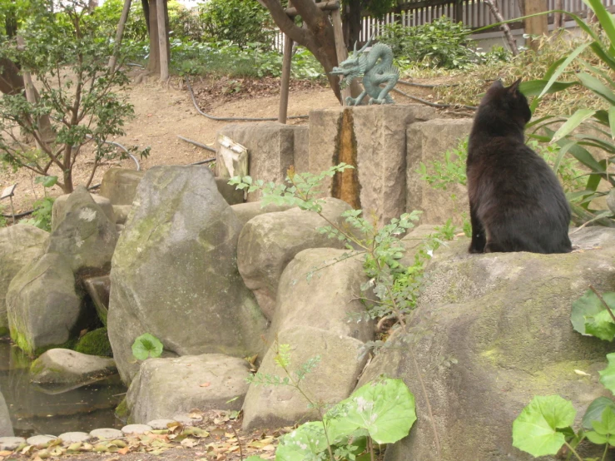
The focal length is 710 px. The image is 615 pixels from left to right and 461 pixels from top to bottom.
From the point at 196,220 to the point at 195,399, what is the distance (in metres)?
1.72

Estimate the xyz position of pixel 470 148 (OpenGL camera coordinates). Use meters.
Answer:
(0.78, 0.39, -3.40)

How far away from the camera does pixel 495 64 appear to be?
953 centimetres

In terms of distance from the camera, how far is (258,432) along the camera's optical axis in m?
3.92

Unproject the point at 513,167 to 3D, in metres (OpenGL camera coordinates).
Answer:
(0.89, 0.27, -3.07)

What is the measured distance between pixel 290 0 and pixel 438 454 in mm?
6919

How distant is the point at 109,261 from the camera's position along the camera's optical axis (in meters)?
7.46

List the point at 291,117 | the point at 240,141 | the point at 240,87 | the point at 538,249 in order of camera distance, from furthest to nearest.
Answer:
the point at 240,87, the point at 291,117, the point at 240,141, the point at 538,249

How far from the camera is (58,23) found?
10609mm

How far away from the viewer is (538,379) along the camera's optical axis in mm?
2572

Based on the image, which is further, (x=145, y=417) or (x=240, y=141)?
(x=240, y=141)

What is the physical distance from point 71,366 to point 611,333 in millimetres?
5055

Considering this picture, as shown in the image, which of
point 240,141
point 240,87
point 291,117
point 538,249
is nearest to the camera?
point 538,249

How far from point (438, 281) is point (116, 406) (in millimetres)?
3680

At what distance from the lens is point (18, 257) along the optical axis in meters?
8.02

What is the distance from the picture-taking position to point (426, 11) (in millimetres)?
17344

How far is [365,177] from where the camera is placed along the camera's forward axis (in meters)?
6.81

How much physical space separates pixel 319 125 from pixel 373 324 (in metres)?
2.95

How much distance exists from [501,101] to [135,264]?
3.49 meters

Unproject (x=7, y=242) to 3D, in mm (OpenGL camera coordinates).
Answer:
(-3406, -137, -8078)

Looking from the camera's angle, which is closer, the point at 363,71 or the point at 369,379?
the point at 369,379

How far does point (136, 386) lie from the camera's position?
17.2 feet

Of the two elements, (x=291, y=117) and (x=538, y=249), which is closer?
(x=538, y=249)
